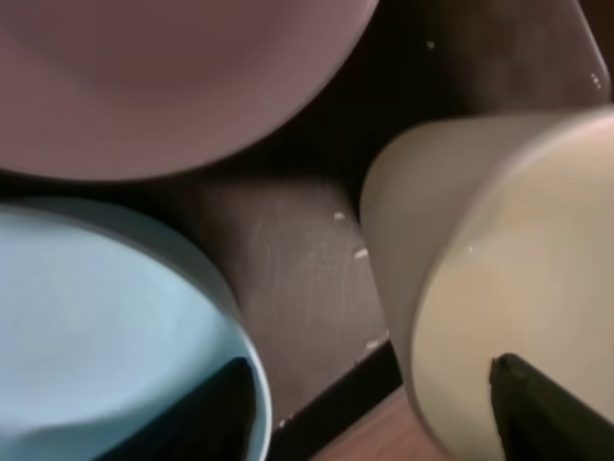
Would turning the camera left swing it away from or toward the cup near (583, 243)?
Away from.
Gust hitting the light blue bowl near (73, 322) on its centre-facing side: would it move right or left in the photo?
Left.
